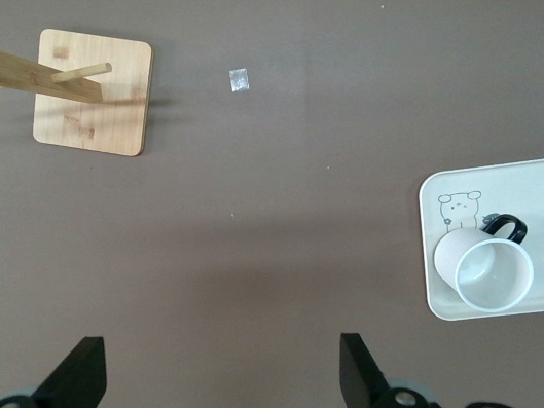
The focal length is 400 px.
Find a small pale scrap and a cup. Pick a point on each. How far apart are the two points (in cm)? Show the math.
Small pale scrap: pixel (239, 76), depth: about 55.4 cm
Cup: pixel (490, 270), depth: about 56.6 cm
Difference across the image: about 45.1 cm
Depth difference = 56.6 - 55.4 = 1.2 cm
Distance = sqrt(difference across the image^2 + depth difference^2) = sqrt(45.1^2 + 1.2^2) = 45.1 cm
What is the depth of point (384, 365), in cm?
59.5
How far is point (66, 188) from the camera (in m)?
0.590
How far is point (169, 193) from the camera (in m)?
0.581
